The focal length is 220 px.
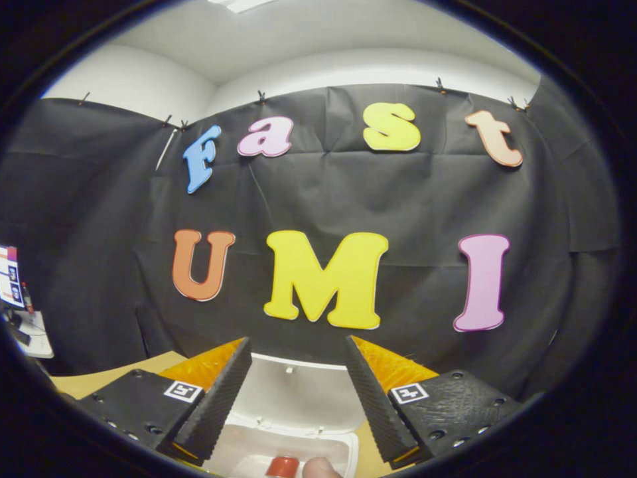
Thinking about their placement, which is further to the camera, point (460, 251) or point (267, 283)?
point (267, 283)

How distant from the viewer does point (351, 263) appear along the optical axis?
0.571 m

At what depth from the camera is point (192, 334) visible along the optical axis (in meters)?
0.676

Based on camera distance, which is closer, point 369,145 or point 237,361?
point 237,361

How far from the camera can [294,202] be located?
64.1 centimetres

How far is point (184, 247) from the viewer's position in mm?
746

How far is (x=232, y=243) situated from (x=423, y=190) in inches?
25.37

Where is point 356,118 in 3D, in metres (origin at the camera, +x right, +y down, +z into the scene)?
(0.144, -0.486, 0.632)

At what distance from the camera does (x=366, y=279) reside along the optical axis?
0.554 m

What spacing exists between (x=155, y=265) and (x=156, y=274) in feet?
0.169

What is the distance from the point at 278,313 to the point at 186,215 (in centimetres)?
61.4

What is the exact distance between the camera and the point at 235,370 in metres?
0.096

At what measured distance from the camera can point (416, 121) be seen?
1.853 ft

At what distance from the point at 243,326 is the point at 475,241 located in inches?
30.59

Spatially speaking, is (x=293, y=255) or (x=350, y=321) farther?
(x=293, y=255)

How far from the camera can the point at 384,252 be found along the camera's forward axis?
550 millimetres

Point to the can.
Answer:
(283, 467)

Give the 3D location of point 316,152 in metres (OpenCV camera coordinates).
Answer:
(-0.003, -0.330, 0.657)
